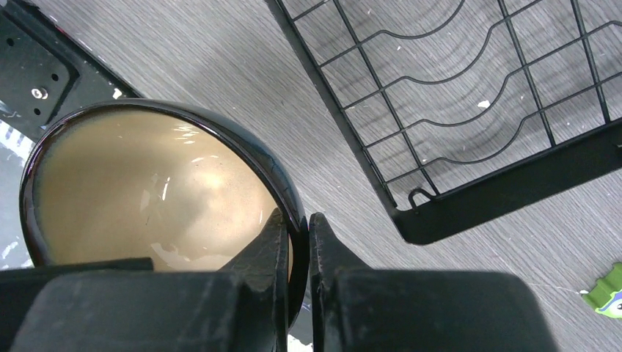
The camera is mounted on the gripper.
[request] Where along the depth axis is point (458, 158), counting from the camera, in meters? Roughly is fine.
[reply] 0.27 meters
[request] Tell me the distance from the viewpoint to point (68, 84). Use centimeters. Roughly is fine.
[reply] 27 centimeters
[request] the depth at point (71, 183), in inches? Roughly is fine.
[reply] 5 inches
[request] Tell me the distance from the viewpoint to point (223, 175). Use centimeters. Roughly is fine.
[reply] 17 centimeters
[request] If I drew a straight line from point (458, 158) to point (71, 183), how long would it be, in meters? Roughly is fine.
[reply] 0.27 meters
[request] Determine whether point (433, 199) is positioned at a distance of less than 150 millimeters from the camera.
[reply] no
